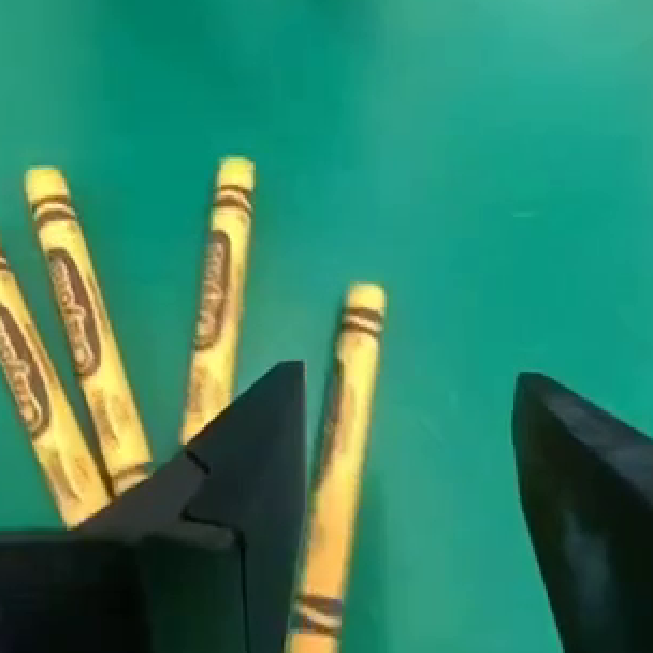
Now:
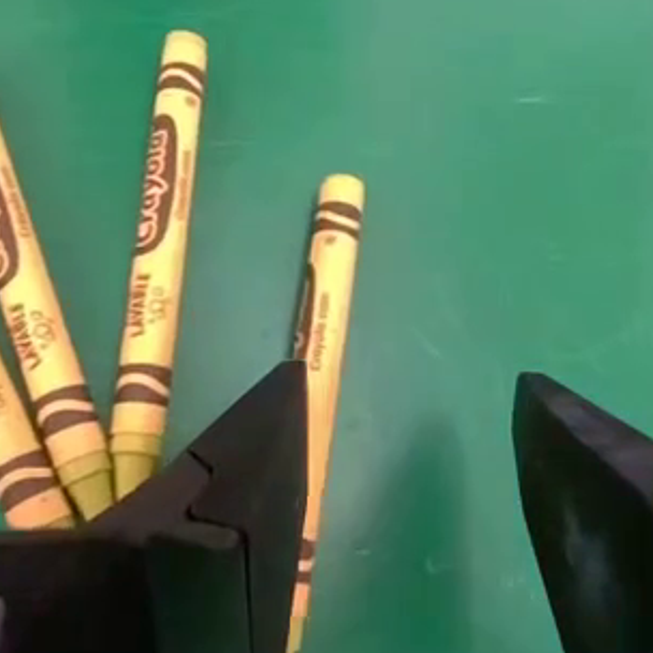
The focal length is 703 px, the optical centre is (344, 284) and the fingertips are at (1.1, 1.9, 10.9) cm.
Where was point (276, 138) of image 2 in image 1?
[310, 250]
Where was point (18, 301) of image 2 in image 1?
[99, 389]
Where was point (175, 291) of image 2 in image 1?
[227, 384]
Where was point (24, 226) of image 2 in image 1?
[104, 325]
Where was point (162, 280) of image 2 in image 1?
[217, 374]
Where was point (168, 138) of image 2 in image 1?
[223, 250]
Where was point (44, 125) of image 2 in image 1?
[119, 238]
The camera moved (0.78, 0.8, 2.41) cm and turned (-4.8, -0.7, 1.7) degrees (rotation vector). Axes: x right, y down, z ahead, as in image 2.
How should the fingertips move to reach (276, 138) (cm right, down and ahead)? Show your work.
Same point in image 1: (310, 250)
Lens distortion: small
Corrected for the turn = (310, 250) rotated by (4.8, 0.7, -1.7) degrees = (317, 192)
Parallax in y = 192 − 138 = 54 px
Pixels from centre = 192 − 284 = -92 px
Depth = (focal length × move down − pixels from centre × move ahead) ÷ parallax = (703 × 0.8 − (-92) × 2.41) ÷ 54 = (562.4 − (-221.72)) ÷ 54 = 784.12 ÷ 54 = 14.5 cm
Right of the camera = (x − centre x) × depth ÷ focal length = (276 − 344) × 14.5 ÷ 703 = -1.4 cm
Down from the camera = (y − centre y) × depth ÷ focal length = (138 − 284) × 14.5 ÷ 703 = -3.0 cm
From the fingertips = (right, down, depth) − fingertips = (-1.4, -3.0, 14.5) − (1.1, 1.9, 10.9) = (-2.5, -4.9, 3.6) cm
Would the fingertips close on that exact spot? no
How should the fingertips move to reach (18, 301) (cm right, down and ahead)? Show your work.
Same point in image 1: (99, 389)
Lens distortion: small
Corrected for the turn = (99, 389) rotated by (4.8, 0.7, -1.7) degrees = (113, 336)
Parallax in x = 113 − 18 = 95 px
Pixels from centre = 113 − 344 = -231 px
Depth = (focal length × move right − pixels from centre × move ahead) ÷ parallax = (703 × 0.78 − (-231) × 2.41) ÷ 95 = (548.34 − (-556.71)) ÷ 95 = 1105.05 ÷ 95 = 11.6 cm
Right of the camera = (x − centre x) × depth ÷ focal length = (18 − 344) × 11.6 ÷ 703 = -5.4 cm
Down from the camera = (y − centre y) × depth ÷ focal length = (301 − 284) × 11.6 ÷ 703 = 0.3 cm
From the fingertips = (right, down, depth) − fingertips = (-5.4, 0.3, 11.6) − (1.1, 1.9, 10.9) = (-6.5, -1.6, 0.7) cm
Would the fingertips close on that exact spot? no
